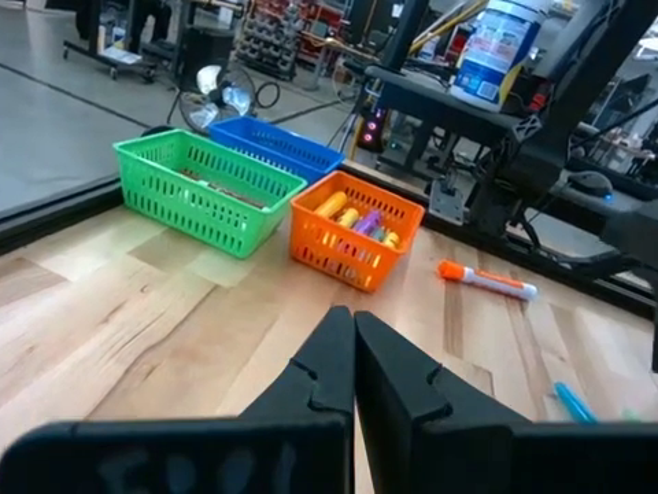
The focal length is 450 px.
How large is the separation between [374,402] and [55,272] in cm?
29.3

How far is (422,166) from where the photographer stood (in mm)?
3511

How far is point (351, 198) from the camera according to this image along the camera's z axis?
521 millimetres

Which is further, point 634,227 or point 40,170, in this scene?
point 40,170

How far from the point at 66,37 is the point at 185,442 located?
523.8 centimetres

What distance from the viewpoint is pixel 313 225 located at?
39.3 cm

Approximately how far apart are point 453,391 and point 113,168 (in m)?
2.543

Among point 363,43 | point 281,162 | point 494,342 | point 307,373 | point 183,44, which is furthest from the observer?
point 363,43

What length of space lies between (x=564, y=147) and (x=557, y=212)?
0.408 m

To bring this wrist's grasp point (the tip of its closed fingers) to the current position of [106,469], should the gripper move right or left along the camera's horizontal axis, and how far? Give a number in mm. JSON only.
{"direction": "left", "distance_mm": 25}

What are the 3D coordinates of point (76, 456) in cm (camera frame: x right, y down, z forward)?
(-2.0, 1.7, 3.5)

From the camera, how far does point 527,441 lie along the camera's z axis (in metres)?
0.036

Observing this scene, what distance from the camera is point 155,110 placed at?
10.758 ft

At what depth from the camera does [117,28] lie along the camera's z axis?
3623mm

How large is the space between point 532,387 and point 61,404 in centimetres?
34.1

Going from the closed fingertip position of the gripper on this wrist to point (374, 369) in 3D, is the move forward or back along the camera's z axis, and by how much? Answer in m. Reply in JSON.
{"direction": "back", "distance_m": 0.030}

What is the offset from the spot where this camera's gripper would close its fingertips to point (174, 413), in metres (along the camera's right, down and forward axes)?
(-0.090, 0.070, 0.125)

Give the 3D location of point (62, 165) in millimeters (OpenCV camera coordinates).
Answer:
(-1318, -403, 2145)

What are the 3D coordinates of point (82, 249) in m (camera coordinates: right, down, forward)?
(-0.187, 0.002, 0.330)

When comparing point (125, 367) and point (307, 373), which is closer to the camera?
point (307, 373)

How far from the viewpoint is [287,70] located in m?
4.850

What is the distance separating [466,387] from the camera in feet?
0.223

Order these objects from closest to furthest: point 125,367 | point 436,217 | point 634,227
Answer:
point 125,367, point 634,227, point 436,217

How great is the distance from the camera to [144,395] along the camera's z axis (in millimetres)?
238

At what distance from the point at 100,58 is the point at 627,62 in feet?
14.770

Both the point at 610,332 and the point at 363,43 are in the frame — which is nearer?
the point at 610,332

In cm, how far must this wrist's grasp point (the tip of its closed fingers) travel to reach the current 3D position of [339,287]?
29.7
